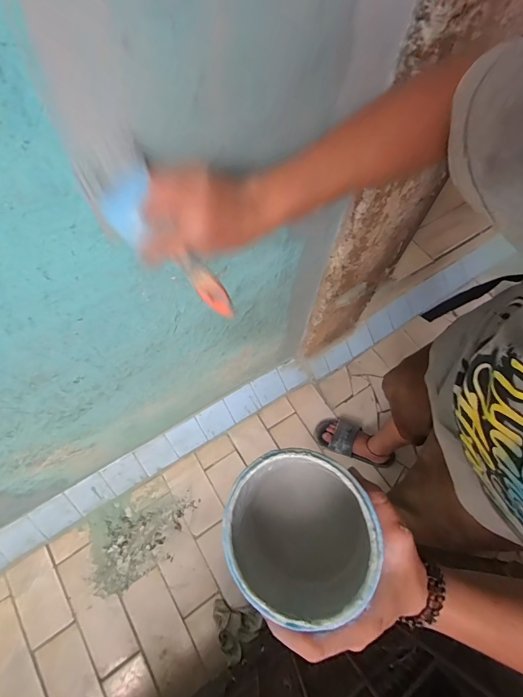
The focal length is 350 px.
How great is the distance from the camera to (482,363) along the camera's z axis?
13.65 inches

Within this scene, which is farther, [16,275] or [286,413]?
[286,413]

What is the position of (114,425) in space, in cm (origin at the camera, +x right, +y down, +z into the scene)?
(-37.2, 19.5, 88.0)

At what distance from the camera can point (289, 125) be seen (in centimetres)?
43.4

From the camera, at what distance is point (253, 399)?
1243 millimetres

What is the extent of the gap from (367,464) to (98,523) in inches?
35.64

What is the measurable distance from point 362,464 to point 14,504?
105.2cm

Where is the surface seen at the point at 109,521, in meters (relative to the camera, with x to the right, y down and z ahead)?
(-0.483, 0.550, 1.105)

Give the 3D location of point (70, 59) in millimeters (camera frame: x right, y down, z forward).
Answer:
(-148, -223, 268)

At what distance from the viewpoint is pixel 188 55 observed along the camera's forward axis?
31.1cm

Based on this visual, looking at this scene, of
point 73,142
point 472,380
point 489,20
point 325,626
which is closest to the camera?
point 325,626

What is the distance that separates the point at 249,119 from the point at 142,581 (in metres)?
1.210

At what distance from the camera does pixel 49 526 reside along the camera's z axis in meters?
1.065

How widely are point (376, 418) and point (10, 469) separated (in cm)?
111.3

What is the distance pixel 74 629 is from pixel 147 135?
1297mm

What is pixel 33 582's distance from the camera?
42.77 inches

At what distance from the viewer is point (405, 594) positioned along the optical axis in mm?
253

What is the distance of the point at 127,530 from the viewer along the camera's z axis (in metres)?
1.099

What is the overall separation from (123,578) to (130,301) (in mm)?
951

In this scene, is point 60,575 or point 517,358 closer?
point 517,358

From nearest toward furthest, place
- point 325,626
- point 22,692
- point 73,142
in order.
point 325,626 < point 73,142 < point 22,692

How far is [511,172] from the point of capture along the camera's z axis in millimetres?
263

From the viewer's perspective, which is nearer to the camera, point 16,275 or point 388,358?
point 16,275
